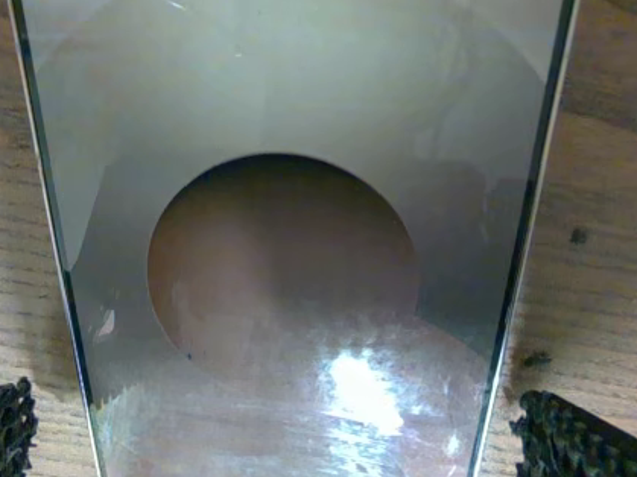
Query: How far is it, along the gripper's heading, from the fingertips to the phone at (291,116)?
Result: 1.1 centimetres
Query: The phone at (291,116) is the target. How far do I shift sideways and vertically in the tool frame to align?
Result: right: 0.2 centimetres and up: 5.5 centimetres
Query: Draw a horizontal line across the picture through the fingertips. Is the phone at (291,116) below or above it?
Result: above
